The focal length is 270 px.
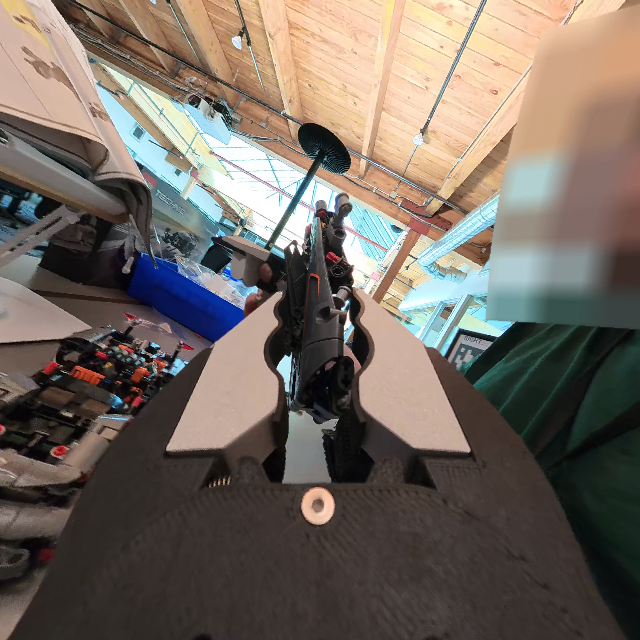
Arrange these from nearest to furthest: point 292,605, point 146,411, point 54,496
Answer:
point 292,605
point 146,411
point 54,496

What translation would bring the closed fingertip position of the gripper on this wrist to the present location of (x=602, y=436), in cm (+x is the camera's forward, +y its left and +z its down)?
(9.1, -25.5, 12.1)

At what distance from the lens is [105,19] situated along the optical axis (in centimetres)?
397.0

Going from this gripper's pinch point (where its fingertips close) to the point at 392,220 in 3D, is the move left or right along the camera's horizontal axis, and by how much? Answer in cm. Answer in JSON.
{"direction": "right", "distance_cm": 121.1}

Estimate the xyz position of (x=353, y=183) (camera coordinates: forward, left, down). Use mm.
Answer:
(4505, -562, -2296)

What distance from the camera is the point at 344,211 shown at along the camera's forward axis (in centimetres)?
13.6

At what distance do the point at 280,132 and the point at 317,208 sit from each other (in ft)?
17.876

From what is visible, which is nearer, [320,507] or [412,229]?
[320,507]

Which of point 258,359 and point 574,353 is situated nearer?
point 258,359

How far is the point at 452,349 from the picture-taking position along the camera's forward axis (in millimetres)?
1293

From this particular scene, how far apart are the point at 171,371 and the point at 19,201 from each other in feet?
14.685

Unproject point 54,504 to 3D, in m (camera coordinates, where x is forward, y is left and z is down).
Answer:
(0.144, 0.142, 0.099)

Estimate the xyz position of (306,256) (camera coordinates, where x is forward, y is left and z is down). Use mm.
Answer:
(150, 8, -35)

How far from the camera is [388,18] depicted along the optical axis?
2.098 m

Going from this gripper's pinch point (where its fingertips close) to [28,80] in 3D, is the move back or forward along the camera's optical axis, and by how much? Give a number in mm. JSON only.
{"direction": "forward", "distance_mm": 49}

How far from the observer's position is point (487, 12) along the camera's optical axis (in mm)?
1985

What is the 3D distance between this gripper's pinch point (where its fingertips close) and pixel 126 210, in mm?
380

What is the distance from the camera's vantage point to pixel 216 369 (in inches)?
3.31

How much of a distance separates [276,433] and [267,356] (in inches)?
1.02

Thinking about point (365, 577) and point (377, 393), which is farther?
point (377, 393)

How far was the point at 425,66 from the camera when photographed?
2.565 meters

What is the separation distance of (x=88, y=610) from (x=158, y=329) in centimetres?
55.7

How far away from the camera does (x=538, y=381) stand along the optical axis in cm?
32.9

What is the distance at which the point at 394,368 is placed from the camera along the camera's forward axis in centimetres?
8.4

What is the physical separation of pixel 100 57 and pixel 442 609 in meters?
7.414

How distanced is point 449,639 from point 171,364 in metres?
0.332

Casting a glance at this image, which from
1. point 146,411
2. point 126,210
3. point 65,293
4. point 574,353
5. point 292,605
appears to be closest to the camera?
point 292,605
